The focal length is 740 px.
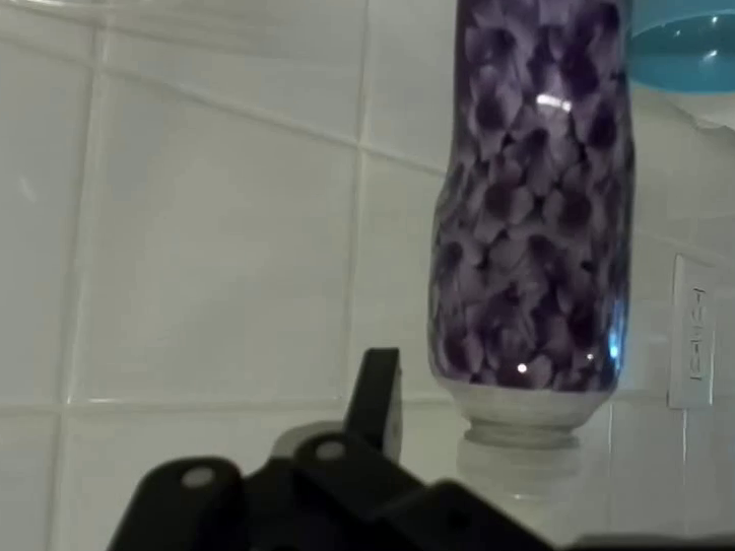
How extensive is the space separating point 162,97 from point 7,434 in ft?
0.392

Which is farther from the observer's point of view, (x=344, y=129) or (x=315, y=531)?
(x=344, y=129)

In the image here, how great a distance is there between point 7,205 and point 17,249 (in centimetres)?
1.3

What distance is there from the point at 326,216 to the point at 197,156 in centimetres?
6.0

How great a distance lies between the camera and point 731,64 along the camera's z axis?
1.216 ft

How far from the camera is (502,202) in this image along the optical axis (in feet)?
0.513

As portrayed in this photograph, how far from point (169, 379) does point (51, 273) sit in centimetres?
5.3

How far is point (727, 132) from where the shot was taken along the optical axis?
581mm

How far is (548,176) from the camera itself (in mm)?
153

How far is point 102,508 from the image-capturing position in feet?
0.837

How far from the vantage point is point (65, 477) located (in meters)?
0.248

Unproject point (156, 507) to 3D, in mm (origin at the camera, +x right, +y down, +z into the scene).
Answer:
(-28, 31, 104)

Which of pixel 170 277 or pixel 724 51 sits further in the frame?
pixel 724 51

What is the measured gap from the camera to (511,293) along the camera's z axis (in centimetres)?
15.5

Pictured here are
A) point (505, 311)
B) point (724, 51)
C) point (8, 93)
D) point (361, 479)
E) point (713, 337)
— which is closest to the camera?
point (361, 479)

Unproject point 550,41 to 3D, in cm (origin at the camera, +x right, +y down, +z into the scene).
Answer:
(3.8, -4.8, 15.0)

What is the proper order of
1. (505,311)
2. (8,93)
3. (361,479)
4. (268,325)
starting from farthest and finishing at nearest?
(268,325)
(8,93)
(505,311)
(361,479)

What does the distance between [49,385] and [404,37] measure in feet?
0.686

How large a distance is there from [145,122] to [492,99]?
150 mm

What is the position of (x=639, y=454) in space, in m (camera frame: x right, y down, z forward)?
(0.186, 0.123, 0.491)

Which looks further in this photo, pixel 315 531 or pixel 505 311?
pixel 505 311

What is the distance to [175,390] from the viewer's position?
0.271m

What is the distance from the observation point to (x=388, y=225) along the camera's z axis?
339mm
